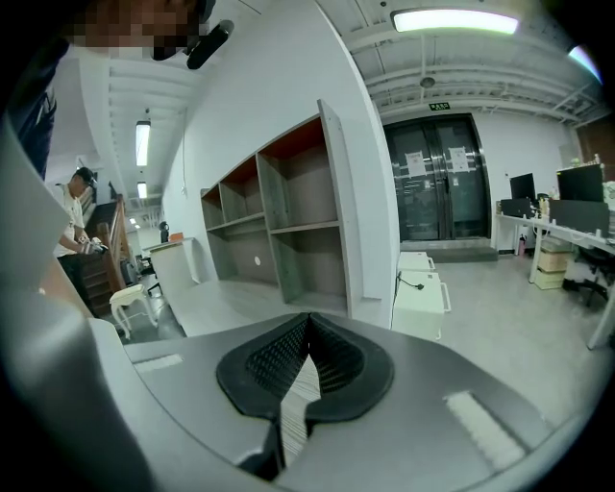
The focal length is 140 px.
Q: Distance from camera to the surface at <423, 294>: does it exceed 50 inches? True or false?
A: False.
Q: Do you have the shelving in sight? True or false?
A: True.
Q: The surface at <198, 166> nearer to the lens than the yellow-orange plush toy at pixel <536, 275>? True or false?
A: I don't see any yellow-orange plush toy in this image.
